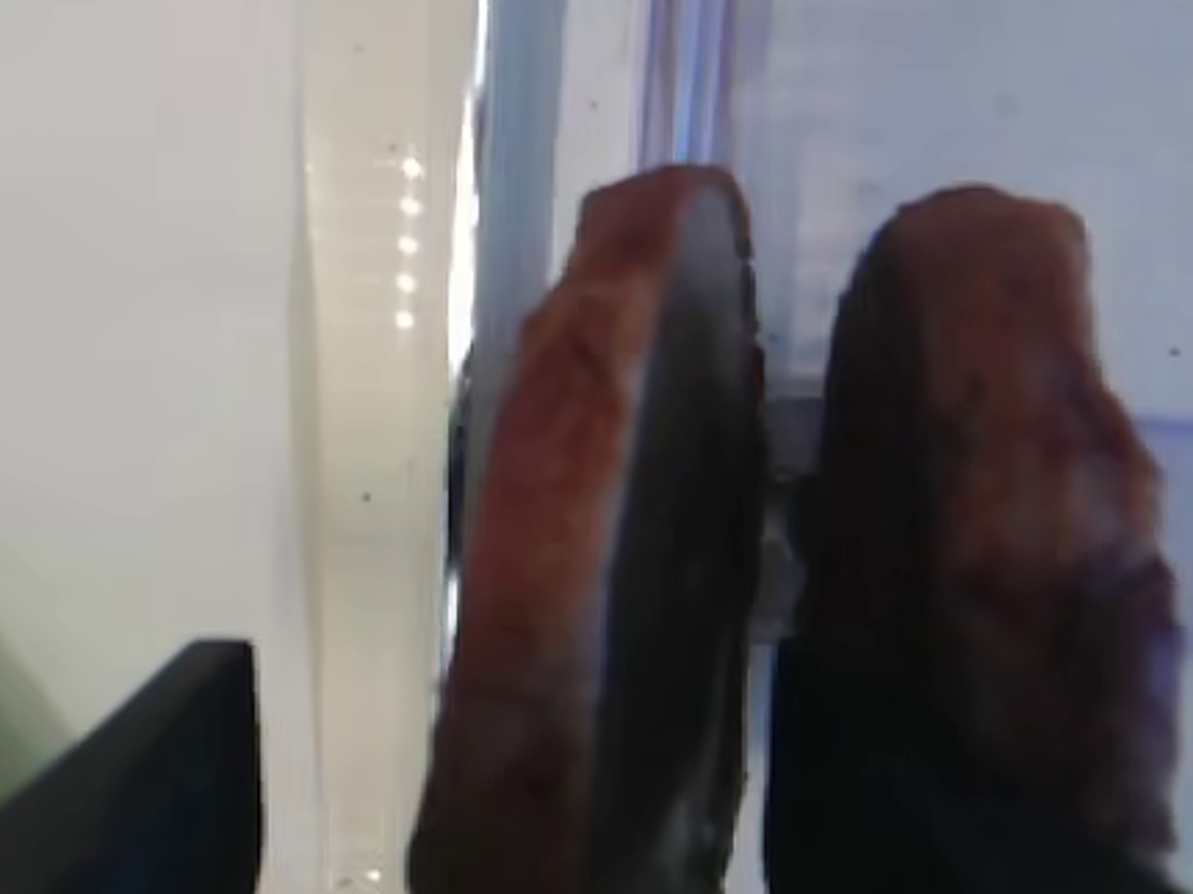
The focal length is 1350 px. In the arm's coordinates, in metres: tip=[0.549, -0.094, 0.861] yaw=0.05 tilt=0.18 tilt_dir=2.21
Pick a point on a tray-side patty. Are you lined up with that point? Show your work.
Tray-side patty: pixel (593, 657)
Where the gripper would land: (512, 726)
Offset right in the picture ≈ 0.008 m
Offset up in the picture ≈ 0.015 m
Picture right, in the arm's axes = (cos(yaw), sin(yaw)) = (cos(0.05), sin(0.05)) = (0.999, 0.050)
Picture up, in the arm's axes = (-sin(yaw), cos(yaw)) = (-0.050, 0.999)
Move = offset right × picture right + offset up × picture up = 0.008 × (0.999, 0.050) + 0.015 × (-0.050, 0.999) = (0.007, 0.015) m
Goal = tip + move = (0.549, -0.094) + (0.007, 0.015) = (0.556, -0.079) m
Distance to move = √(0.007² + 0.015²) = 0.017 m
Lined up (within 0.02 m)? 0.017 < 0.02, so yes
